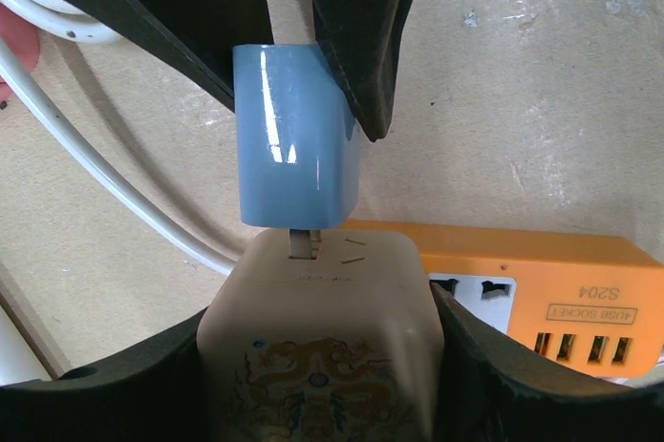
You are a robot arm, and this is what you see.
Prompt: Would a sideways shift to the camera's right take the gripper toward or away from the orange power strip?
[A] toward
[B] away from
Response: [A] toward

Prompt: If the gripper moved sideways into the orange power strip, which side of the gripper, right or left, would trail behind the contact, as the camera sees it?
[A] left
[B] right
Response: [A] left

